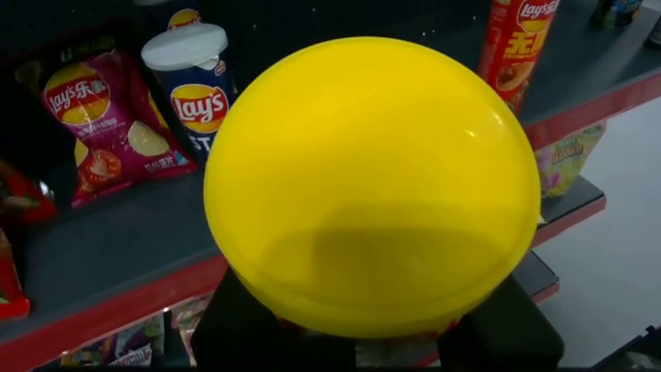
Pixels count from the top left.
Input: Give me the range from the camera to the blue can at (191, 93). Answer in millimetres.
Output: 278
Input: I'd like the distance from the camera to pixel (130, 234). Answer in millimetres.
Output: 412
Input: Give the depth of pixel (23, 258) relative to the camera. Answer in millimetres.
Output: 405
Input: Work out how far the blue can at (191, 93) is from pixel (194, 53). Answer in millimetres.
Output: 33
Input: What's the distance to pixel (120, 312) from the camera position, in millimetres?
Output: 357
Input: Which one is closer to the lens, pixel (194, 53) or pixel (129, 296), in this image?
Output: pixel (194, 53)
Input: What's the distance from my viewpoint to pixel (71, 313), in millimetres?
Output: 348
